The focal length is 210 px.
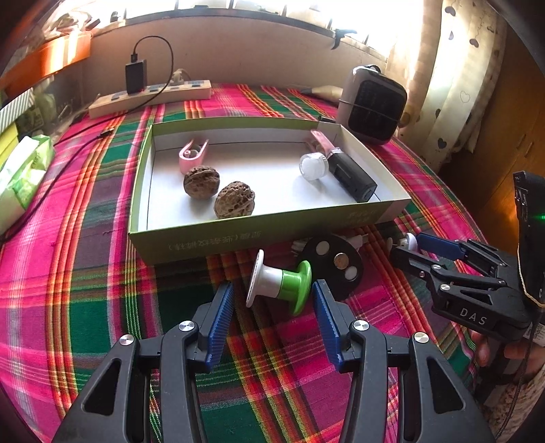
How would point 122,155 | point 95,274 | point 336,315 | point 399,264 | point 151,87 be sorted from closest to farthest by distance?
point 336,315 < point 95,274 < point 399,264 < point 122,155 < point 151,87

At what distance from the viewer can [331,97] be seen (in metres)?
0.44

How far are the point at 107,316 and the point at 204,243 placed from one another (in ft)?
0.28

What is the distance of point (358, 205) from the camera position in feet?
0.50

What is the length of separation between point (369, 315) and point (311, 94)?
53.7cm

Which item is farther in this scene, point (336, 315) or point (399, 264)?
point (399, 264)

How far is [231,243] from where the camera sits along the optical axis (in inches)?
5.32

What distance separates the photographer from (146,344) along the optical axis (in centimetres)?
6.5

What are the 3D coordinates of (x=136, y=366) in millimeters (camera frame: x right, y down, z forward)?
(-49, 48, 52)

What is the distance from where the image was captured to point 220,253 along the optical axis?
14.0 cm

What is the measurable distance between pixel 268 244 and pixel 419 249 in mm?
165

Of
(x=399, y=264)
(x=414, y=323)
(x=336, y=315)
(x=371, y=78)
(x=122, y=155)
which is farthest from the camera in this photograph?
(x=371, y=78)

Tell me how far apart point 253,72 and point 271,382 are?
2.015 ft

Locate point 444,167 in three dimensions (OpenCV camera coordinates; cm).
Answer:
(84.2, -31.7, 73.6)

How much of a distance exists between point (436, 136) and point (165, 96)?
0.97m

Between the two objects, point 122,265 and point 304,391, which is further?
point 122,265

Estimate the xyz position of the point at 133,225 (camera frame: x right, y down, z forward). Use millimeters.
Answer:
(-81, -4, 104)

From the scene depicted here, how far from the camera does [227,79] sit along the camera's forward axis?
435 mm

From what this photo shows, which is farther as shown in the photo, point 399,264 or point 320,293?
point 399,264

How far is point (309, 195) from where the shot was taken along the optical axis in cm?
19.8

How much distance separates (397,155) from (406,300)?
0.32 metres

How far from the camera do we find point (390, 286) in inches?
6.04

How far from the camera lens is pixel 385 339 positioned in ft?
0.21
